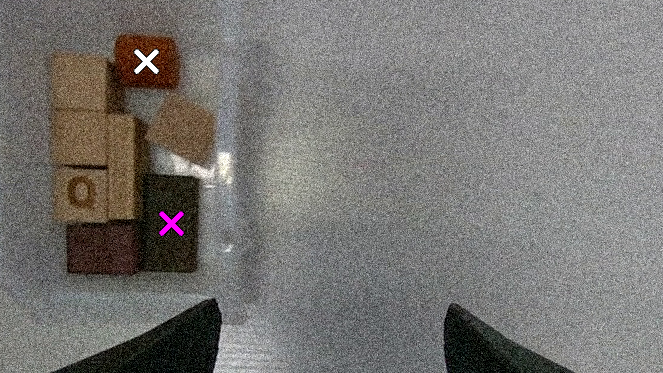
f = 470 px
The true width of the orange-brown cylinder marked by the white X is 4 cm.
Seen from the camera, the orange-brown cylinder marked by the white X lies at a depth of 26 cm.
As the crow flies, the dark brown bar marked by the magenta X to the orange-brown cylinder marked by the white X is 9 cm.
